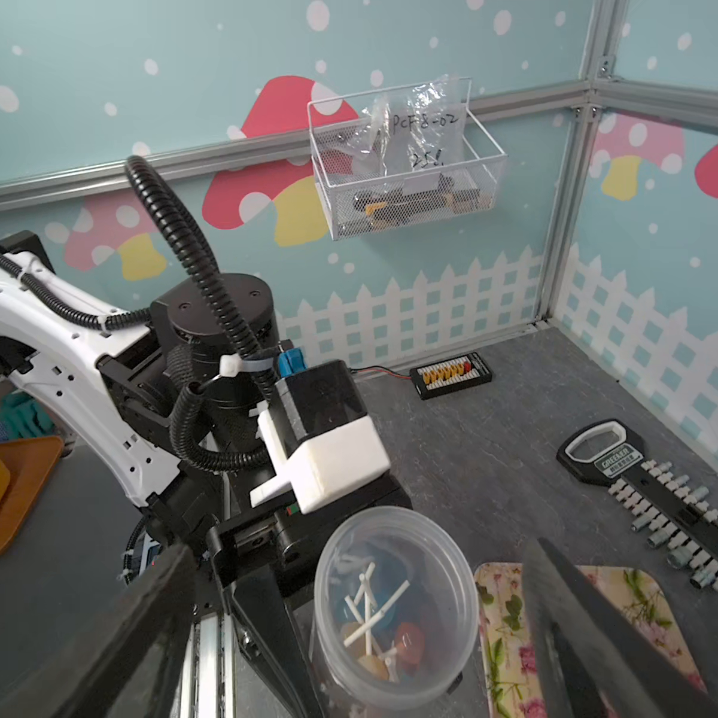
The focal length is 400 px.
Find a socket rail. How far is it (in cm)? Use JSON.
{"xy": [604, 457], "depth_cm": 61.5}
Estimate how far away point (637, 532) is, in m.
0.542
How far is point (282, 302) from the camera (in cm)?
77.4
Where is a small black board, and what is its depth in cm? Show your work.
Position in the image: (451, 375)
Endpoints: (413, 385), (487, 365)
Apparent size = sqrt((487 - 413)^2 + (385 - 365)^2) = 77 px
Actual size: about 15.2 cm
Depth = focal length * actual size / apparent size = 400 * 15.2 / 77 = 79.0 cm
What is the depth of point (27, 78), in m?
0.507
